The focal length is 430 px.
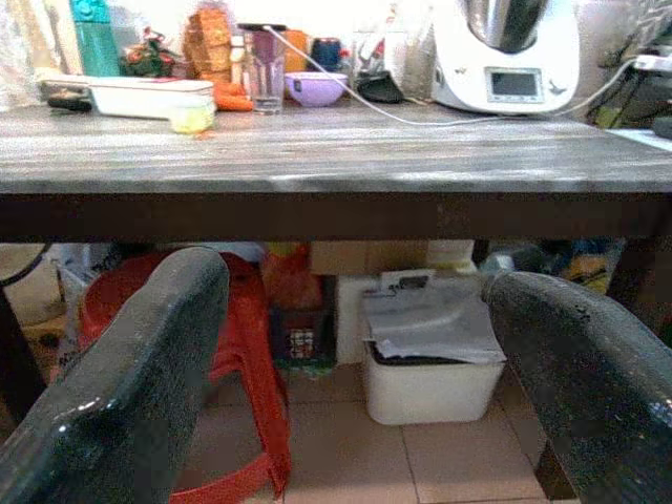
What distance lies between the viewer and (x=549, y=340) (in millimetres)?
81

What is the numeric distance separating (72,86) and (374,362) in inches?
31.39

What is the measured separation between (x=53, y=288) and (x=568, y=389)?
1.23 meters

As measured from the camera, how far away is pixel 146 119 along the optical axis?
0.76 metres

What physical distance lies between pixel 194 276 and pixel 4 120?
2.888 feet

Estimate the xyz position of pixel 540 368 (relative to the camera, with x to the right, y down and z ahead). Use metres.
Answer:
(0.040, 0.024, 0.085)

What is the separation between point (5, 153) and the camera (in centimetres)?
54.7

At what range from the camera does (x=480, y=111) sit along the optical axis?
852mm

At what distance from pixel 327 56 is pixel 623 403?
104.9 centimetres

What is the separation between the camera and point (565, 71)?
0.86 meters

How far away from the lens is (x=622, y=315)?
72 mm

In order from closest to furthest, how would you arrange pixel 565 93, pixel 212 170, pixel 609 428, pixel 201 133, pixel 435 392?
pixel 609 428 → pixel 212 170 → pixel 201 133 → pixel 565 93 → pixel 435 392

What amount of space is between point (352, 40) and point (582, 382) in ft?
3.53

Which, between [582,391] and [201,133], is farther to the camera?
[201,133]

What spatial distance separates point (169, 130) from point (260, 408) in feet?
1.66

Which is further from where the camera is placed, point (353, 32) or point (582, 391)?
point (353, 32)

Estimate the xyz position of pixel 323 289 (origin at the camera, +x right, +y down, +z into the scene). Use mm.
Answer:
(-46, 106, 1152)

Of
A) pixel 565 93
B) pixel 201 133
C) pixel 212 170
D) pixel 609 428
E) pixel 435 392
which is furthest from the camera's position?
pixel 435 392

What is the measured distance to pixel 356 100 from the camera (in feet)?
3.35

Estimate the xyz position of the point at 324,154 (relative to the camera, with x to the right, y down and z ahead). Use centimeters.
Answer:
(-2.1, -12.5, 56.6)

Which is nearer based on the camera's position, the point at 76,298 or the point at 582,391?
the point at 582,391

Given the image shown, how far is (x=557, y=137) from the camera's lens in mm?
723

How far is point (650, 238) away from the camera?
61.3 cm
